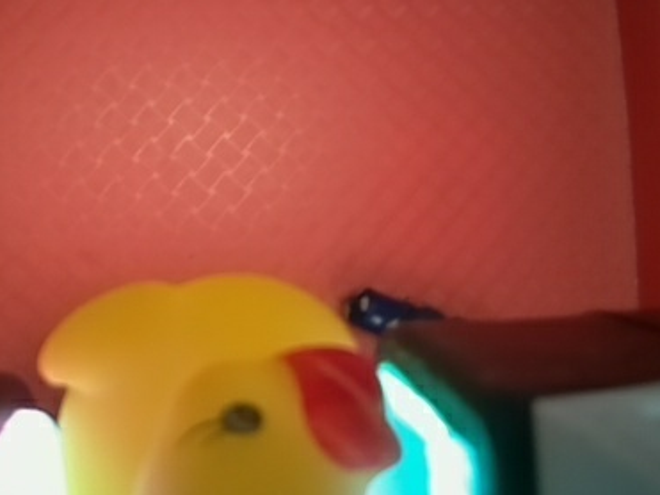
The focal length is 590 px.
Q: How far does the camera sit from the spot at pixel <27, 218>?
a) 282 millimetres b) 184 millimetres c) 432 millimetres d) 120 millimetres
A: b
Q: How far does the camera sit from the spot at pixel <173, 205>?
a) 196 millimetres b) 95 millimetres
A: a
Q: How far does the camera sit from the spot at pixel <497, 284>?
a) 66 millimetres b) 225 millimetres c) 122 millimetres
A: b
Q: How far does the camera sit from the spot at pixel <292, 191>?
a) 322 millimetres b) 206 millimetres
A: b
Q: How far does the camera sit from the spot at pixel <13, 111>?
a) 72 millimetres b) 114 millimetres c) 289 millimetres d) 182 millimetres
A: d
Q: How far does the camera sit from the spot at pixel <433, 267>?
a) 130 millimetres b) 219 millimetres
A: b
